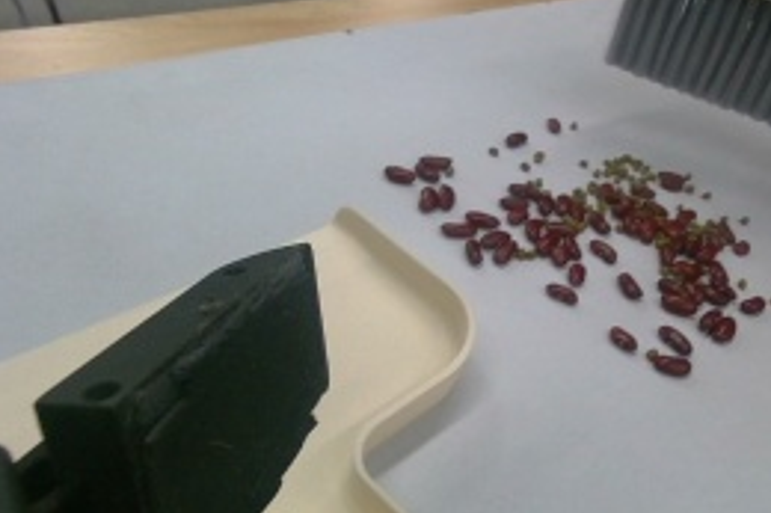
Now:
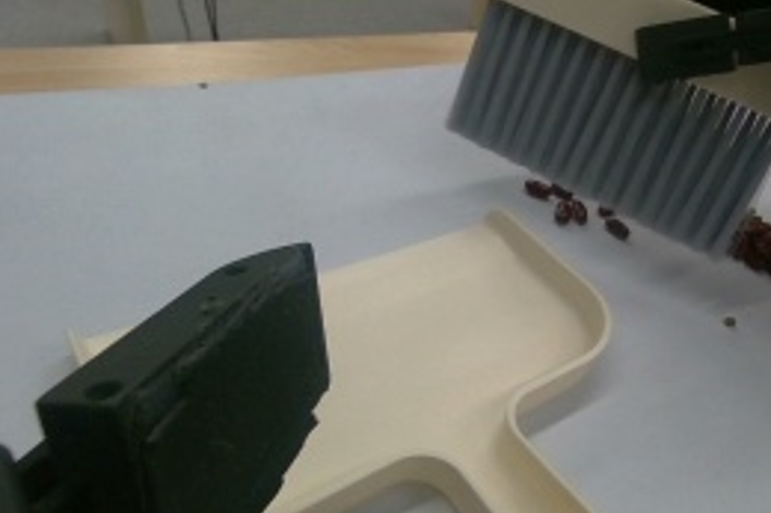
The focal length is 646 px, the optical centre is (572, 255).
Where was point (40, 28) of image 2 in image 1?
out of view
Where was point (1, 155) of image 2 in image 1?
out of view
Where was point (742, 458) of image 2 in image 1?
[626, 456]
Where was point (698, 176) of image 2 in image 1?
moved
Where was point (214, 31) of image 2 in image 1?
[54, 9]
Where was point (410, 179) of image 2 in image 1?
[248, 179]
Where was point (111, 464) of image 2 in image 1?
on the gripper
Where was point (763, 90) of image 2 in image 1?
moved
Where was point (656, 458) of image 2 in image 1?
[532, 471]
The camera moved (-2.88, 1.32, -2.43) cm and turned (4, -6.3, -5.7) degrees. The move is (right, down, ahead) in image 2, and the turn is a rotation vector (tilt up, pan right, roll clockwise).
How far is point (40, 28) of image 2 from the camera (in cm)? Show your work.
Same point in image 1: out of view, so can't triangulate
Depth by eye ≈ 171.7 cm
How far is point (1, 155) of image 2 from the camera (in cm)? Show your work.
Same point in image 1: out of view, so can't triangulate
Depth by eye ≈ 28.1 cm
